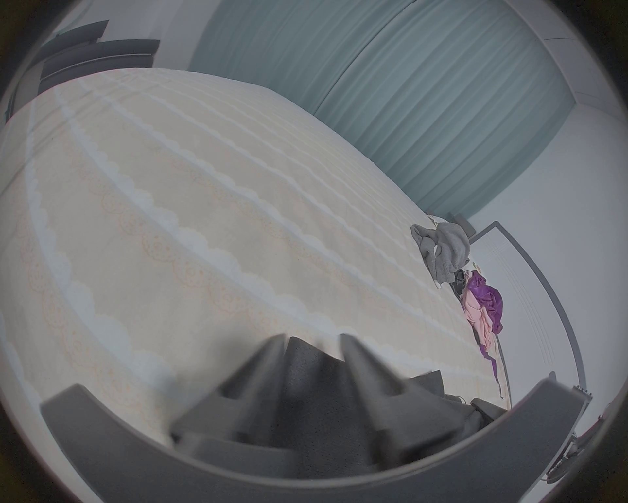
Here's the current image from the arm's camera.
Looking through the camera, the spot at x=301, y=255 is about 6 inches away.
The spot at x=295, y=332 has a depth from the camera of 4 inches.
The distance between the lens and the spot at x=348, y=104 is 42 inches.
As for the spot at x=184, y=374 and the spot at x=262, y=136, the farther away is the spot at x=262, y=136.
